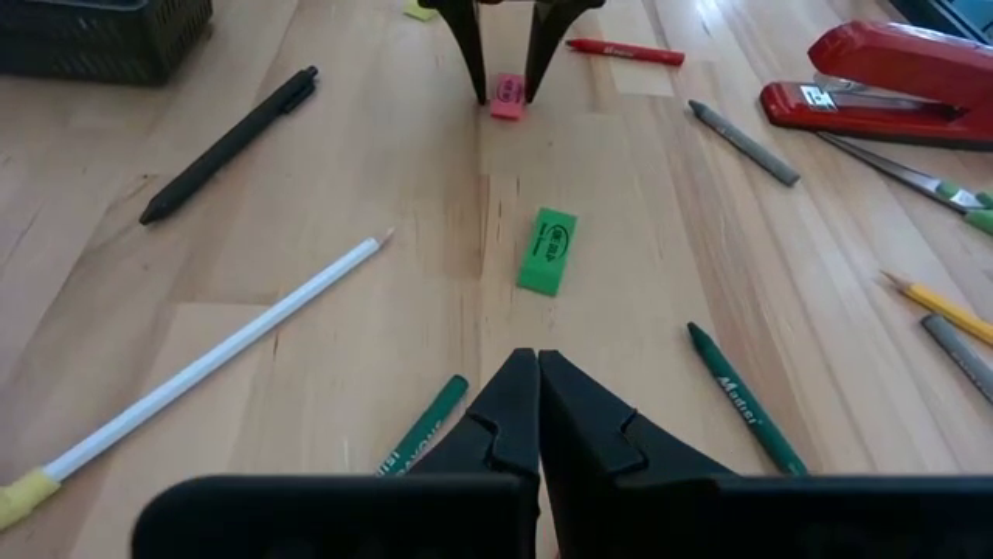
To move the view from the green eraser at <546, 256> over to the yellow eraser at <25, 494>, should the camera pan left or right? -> Left
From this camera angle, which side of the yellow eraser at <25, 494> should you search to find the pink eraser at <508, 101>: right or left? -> Right
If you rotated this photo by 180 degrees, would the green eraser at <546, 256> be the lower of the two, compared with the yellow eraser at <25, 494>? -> Yes
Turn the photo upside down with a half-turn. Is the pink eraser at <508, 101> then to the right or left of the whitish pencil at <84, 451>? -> Left
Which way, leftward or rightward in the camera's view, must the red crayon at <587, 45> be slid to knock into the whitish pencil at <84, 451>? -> Leftward
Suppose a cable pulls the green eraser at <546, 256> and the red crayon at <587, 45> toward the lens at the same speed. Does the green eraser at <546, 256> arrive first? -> Yes
